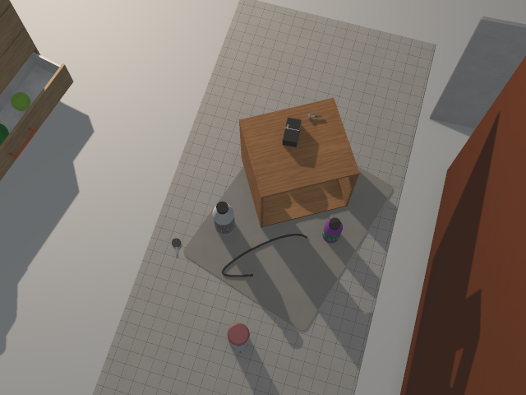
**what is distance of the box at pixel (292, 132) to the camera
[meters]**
1.57

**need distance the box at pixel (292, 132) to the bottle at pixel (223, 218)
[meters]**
0.28

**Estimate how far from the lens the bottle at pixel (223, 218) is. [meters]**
1.64

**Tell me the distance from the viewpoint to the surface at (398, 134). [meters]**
1.86

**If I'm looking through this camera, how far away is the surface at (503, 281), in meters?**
1.53

